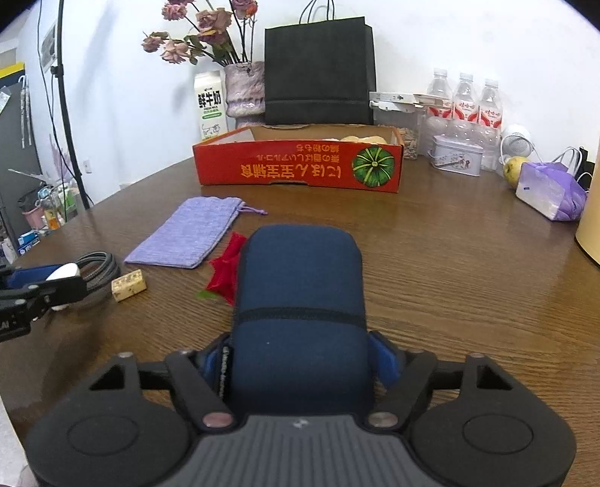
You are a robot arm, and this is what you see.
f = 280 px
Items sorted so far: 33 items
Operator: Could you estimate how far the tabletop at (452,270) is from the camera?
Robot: 22.0 centimeters.
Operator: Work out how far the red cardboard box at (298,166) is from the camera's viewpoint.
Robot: 39.6 centimeters.
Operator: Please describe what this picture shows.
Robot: A black gripper is at a navy case on a dark wooden table, with a purple pouch, a red box, a vase of flowers, a black paper bag and water bottles further back.
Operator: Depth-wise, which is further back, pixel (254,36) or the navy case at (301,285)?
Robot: Pixel (254,36).
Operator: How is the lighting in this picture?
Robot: Bright and fairly even indoors.
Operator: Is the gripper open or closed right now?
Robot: The gripper is open, with its jaws spread apart around the navy item.
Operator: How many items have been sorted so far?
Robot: 33 items
